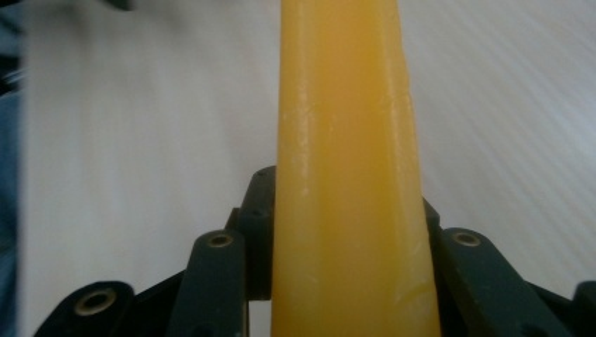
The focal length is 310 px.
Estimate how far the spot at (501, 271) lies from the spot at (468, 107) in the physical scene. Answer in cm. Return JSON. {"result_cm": 18.6}
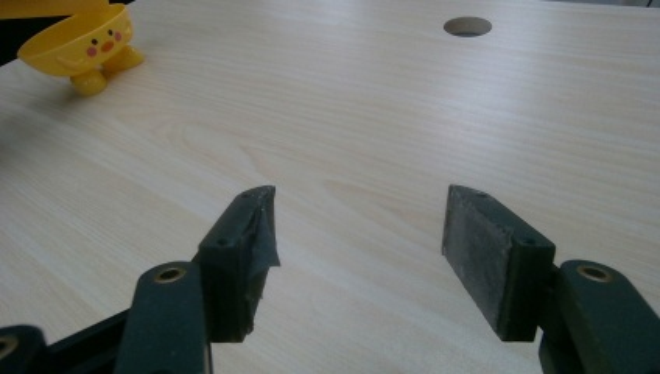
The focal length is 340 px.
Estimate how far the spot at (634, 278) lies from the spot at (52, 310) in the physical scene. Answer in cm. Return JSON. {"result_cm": 33.0}
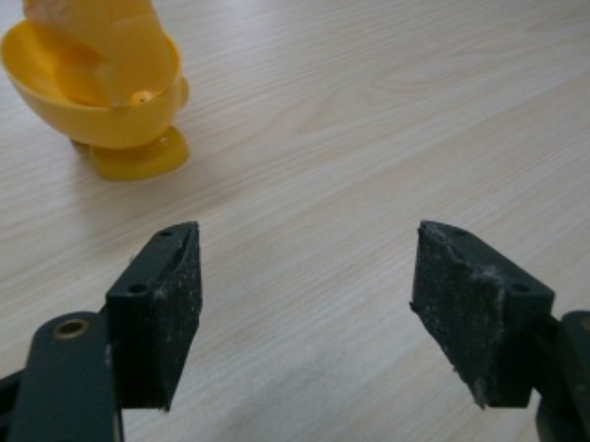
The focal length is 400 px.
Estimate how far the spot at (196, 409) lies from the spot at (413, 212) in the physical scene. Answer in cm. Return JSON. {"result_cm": 13.5}
